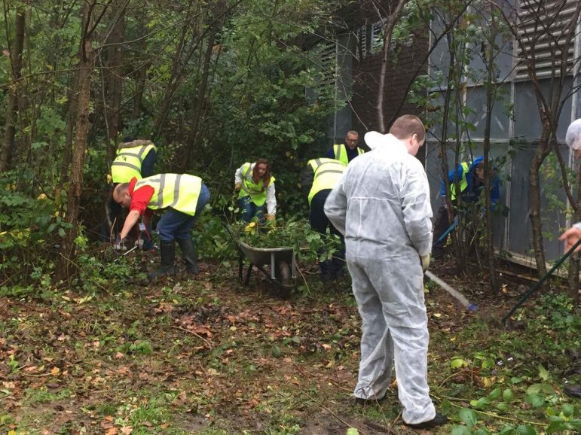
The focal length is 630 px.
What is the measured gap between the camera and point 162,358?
17.0 ft

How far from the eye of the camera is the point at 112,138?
9.86m

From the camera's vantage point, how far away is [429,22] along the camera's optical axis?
7598 millimetres

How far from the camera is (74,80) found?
8.31 metres

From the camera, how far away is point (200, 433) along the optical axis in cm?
385

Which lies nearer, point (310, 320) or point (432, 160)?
point (310, 320)

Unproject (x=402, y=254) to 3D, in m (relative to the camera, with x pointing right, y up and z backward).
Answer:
(0.68, -0.22, -3.87)

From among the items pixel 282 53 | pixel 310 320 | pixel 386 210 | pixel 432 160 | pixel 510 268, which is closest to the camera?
pixel 386 210

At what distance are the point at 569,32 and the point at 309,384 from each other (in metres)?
4.17

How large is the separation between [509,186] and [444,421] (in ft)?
15.5

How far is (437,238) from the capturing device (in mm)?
8734

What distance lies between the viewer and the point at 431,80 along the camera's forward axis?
765 cm

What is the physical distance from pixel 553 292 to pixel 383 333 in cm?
302

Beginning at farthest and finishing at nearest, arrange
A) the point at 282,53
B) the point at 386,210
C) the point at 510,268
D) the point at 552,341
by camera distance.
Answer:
the point at 282,53
the point at 510,268
the point at 552,341
the point at 386,210

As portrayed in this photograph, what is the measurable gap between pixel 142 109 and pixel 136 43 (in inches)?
59.0

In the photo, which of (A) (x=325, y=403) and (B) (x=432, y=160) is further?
(B) (x=432, y=160)

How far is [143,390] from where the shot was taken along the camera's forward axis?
14.7 ft

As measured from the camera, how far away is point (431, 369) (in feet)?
16.1

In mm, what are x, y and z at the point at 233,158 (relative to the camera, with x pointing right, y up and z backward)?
(-1104, 1156, -12352)

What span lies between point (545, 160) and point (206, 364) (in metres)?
4.45

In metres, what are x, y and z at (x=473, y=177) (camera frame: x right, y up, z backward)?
(2.34, 0.51, -8.09)

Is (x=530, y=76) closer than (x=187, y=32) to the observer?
Yes

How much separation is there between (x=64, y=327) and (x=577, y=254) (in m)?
4.79
